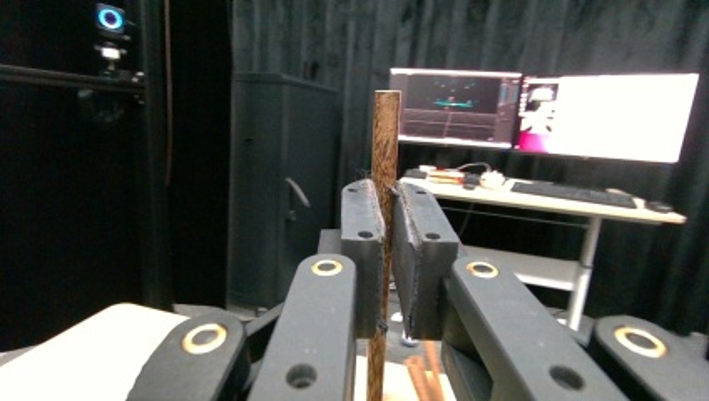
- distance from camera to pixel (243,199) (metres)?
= 1.62
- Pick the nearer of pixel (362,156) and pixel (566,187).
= pixel (566,187)
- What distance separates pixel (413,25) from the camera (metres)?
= 1.89
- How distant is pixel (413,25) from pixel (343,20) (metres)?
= 0.39
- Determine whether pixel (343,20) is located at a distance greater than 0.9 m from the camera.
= yes
